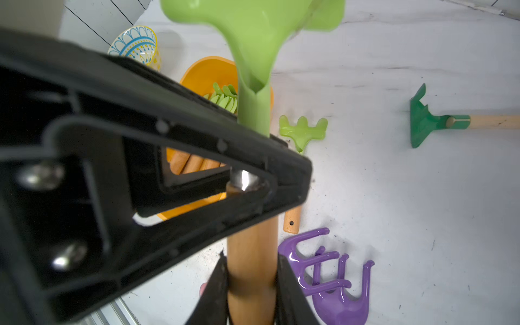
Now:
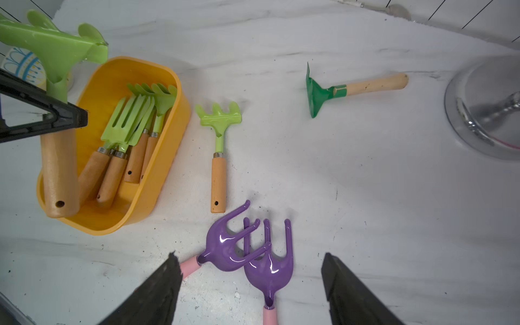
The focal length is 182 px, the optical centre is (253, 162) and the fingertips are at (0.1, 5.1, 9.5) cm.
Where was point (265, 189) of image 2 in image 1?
[344, 218]
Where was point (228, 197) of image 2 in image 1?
[301, 217]
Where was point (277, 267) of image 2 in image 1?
[348, 306]
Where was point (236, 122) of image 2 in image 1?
[318, 138]
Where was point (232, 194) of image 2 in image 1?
[305, 215]
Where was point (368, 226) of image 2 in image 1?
[472, 293]
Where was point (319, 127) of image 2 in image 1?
[421, 161]
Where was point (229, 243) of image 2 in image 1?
[298, 266]
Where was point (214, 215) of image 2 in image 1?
[286, 234]
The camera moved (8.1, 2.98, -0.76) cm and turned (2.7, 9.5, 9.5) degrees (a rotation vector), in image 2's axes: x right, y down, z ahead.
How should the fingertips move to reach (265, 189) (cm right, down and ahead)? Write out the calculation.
Match in image 1: (344, 218)
Lens distortion: small
Without the rotation = (344, 218) rotated by (-2.7, -9.5, -9.5) degrees = (318, 211)
Shift in x = 318 - 265 = 53 px
Pixels from centre = 318 - 253 = 65 px
Depth = (focal length * move right - pixels from centre * move ahead) / shift = (182 * 8.1 - 65 * (-0.76)) / 53 = (1474.2 - (-49.4)) / 53 = 1523.6 / 53 = 28.7 cm
Right of the camera ~ 2.0 cm
Down from the camera ~ 4.0 cm
From the fingertips = (right, down, depth) - fingertips = (2.0, 4.0, 28.7) - (0.1, 5.1, 9.5) = (1.9, -1.1, 19.2) cm
Between the fingers? no
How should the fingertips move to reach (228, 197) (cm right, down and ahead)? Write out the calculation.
Match in image 1: (301, 217)
Lens distortion: small
Without the rotation = (301, 217) rotated by (-2.7, -9.5, -9.5) degrees = (279, 218)
Shift in x = 279 - 228 = 51 px
Pixels from centre = 279 - 253 = 26 px
Depth = (focal length * move right - pixels from centre * move ahead) / shift = (182 * 8.1 - 26 * (-0.76)) / 51 = (1474.2 - (-19.76)) / 51 = 1493.96 / 51 = 29.3 cm
Right of the camera ~ -3.9 cm
Down from the camera ~ 5.2 cm
From the fingertips = (right, down, depth) - fingertips = (-3.9, 5.2, 29.3) - (0.1, 5.1, 9.5) = (-4.0, 0.1, 19.8) cm
Between the fingers? no
